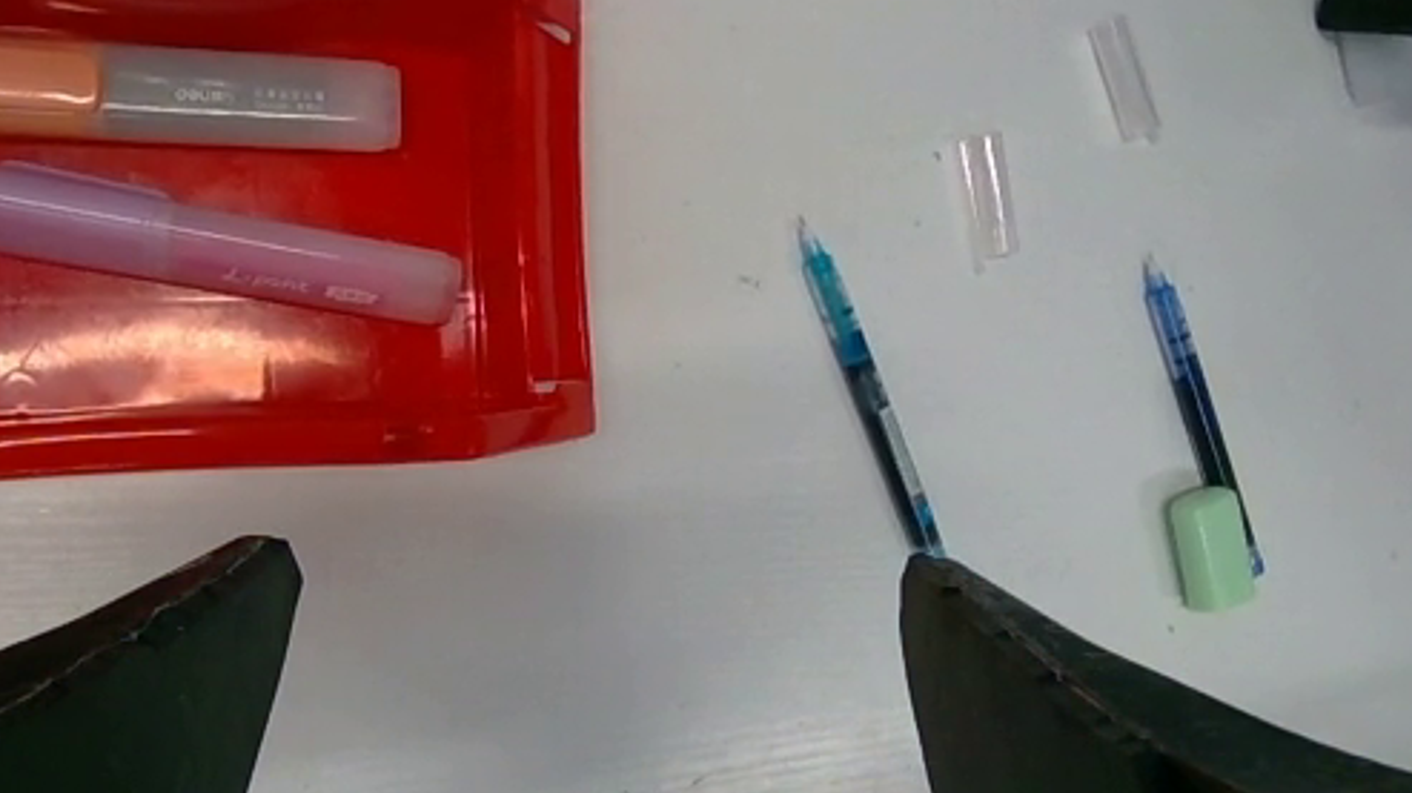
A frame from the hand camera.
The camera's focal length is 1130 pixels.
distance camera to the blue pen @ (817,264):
34.6 cm
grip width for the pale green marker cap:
2.4 cm
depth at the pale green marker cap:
38.1 cm
